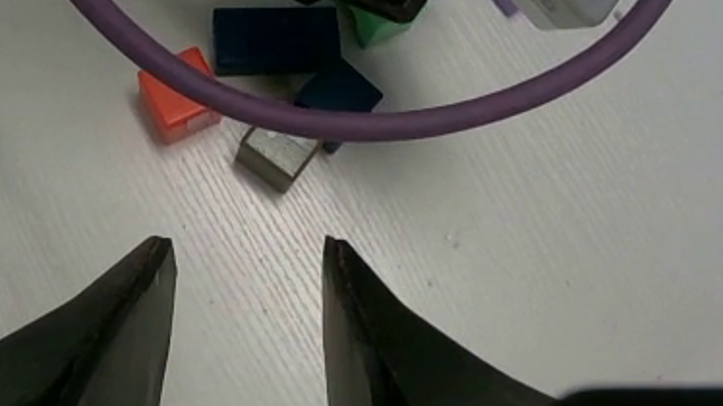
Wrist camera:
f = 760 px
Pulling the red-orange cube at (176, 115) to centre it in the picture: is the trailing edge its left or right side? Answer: left
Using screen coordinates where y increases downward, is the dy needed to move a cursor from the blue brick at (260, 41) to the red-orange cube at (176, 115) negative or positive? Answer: positive
